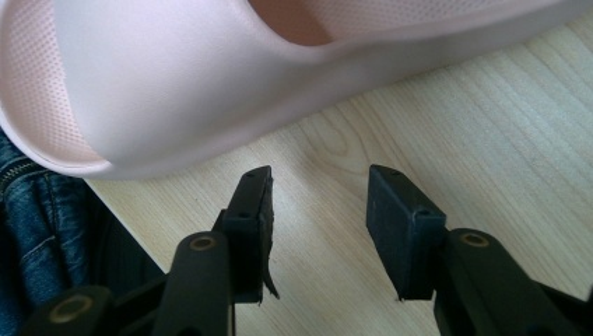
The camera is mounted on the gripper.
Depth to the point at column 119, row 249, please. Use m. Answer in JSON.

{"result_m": 0.242}

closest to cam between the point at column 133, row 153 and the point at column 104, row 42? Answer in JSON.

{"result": "point at column 104, row 42"}

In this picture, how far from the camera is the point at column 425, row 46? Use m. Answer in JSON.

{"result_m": 0.102}

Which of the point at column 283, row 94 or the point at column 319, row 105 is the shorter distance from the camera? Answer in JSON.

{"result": "point at column 283, row 94"}

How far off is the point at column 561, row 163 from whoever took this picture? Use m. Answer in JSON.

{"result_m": 0.128}

